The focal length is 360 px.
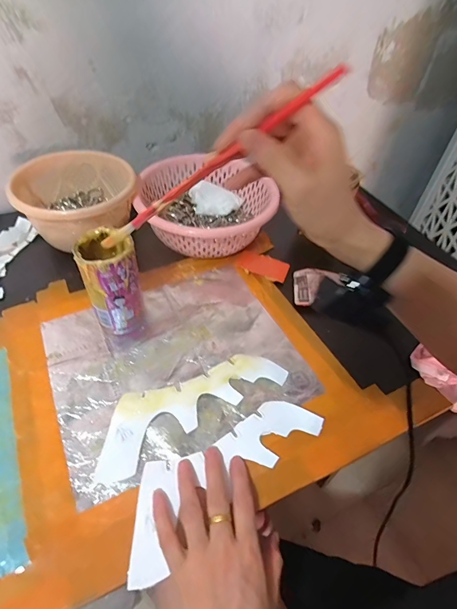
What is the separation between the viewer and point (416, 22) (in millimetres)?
656

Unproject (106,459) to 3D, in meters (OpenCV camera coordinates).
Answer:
(-0.121, 0.153, 0.354)

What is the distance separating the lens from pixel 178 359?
1.449 ft

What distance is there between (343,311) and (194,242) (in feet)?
0.93

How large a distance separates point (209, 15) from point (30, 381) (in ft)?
1.93

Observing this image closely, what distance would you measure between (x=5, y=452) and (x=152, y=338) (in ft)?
0.62

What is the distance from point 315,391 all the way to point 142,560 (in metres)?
0.25

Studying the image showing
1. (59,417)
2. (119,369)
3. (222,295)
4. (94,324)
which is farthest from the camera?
(222,295)

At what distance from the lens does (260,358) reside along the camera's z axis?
0.45 m

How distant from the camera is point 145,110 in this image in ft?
2.00

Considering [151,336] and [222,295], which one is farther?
[222,295]

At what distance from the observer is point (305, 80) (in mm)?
686

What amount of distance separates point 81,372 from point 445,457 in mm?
988

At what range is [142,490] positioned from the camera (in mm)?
339

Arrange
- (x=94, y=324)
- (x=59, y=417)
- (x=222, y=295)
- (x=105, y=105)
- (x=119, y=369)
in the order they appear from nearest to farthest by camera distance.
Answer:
(x=59, y=417) < (x=119, y=369) < (x=94, y=324) < (x=222, y=295) < (x=105, y=105)

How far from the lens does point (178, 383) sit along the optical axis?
416 mm

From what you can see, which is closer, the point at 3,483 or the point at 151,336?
the point at 3,483

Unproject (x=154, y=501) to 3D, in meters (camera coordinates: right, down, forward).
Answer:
(-0.068, 0.181, 0.330)

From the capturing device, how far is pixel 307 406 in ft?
1.37

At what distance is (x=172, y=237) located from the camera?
0.53m

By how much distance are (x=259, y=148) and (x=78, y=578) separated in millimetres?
373

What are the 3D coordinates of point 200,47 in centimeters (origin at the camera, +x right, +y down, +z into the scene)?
(-4.5, -41.7, 58.0)
